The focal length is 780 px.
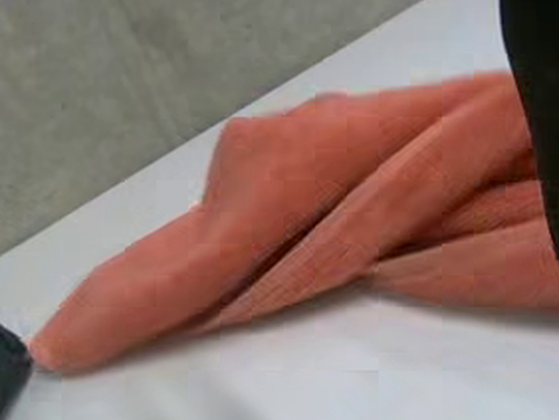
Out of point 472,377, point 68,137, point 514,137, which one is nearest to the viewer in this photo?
point 472,377

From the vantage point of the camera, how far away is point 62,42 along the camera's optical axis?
2.223 feet

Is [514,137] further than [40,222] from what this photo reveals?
No

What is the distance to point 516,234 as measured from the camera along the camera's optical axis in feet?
1.04

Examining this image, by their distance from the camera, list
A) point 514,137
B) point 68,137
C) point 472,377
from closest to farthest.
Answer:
point 472,377 → point 514,137 → point 68,137

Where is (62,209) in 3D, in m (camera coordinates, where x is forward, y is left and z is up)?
(0.702, 0.201, 0.001)

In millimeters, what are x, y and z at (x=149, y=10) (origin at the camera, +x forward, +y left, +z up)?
(709, 120, 183)

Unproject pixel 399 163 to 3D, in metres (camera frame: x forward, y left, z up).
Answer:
(0.344, -0.051, 0.020)

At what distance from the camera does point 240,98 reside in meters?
0.77

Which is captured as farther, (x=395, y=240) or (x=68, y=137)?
(x=68, y=137)

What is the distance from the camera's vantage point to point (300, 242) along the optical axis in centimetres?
36.4

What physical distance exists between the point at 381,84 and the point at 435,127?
0.934 feet

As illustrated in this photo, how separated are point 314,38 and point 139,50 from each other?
0.18 meters

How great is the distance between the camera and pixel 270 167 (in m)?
0.36

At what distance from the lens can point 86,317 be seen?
388mm

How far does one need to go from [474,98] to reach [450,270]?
0.250ft

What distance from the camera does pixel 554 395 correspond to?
25.9cm

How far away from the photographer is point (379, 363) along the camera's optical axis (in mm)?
308

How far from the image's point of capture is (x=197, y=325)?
15.17 inches

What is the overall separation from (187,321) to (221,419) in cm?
8.0

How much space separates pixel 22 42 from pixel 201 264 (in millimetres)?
390

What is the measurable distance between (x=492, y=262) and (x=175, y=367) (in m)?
0.15

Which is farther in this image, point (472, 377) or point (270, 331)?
point (270, 331)
